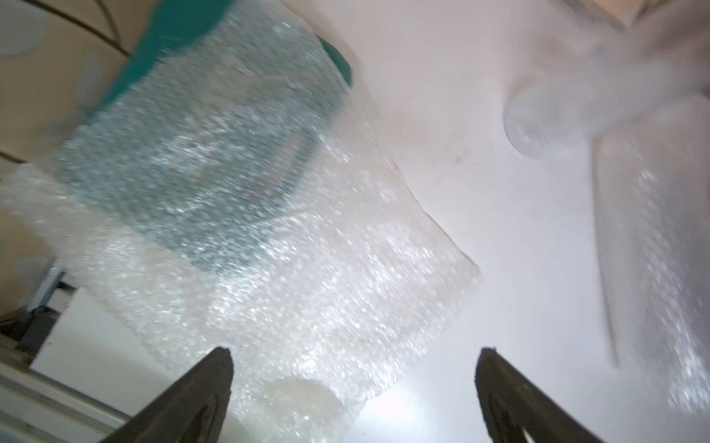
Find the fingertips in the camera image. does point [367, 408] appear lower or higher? In the camera image, point [367, 408] appears lower than the fingertips.
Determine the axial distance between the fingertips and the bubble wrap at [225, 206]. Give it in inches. 5.9in ahead.
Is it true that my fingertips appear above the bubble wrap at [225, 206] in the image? No.
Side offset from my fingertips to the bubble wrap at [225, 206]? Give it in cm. 11.9cm to the left, approximately.
